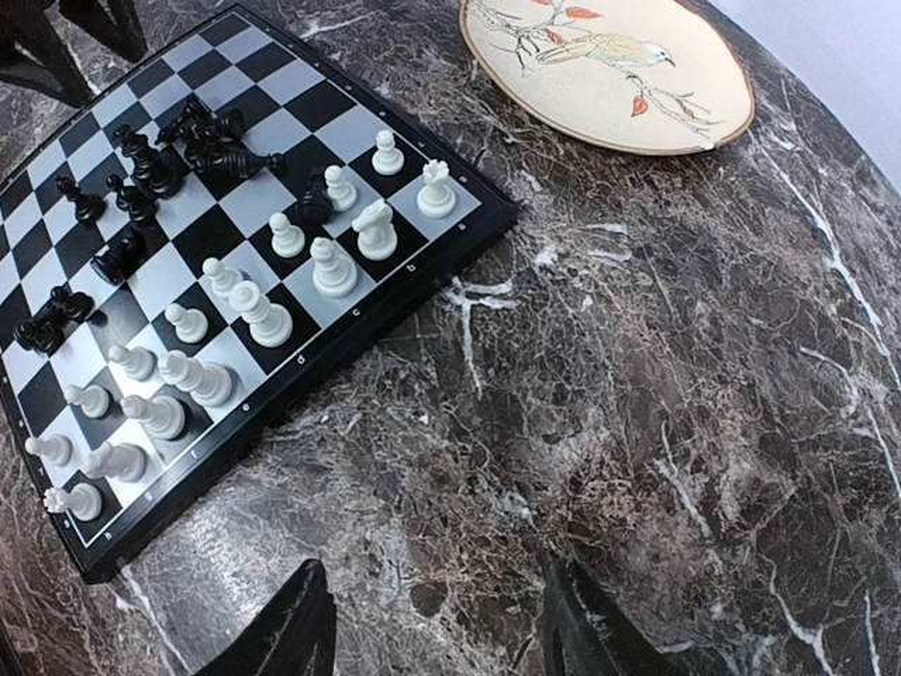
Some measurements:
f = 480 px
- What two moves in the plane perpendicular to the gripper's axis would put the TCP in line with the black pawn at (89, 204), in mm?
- The in-plane displacement from the gripper axis to the black pawn at (89, 204) amounts to 198 mm left and 62 mm up.
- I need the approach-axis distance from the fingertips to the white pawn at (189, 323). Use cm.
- The axial distance from the jaws to the white pawn at (189, 323) is 11.8 cm.
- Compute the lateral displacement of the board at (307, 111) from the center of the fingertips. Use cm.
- Seen from the wrist camera, the board at (307, 111) is offset from the fingertips by 7.4 cm left.
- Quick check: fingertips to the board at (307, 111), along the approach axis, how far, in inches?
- For the fingertips to be even with the board at (307, 111), the arm must advance 8.4 in.
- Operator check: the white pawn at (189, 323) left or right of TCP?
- The white pawn at (189, 323) is positioned to the gripper's left.
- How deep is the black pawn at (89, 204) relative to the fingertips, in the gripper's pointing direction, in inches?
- For the fingertips to be even with the black pawn at (89, 204), the arm must advance 6.5 in.
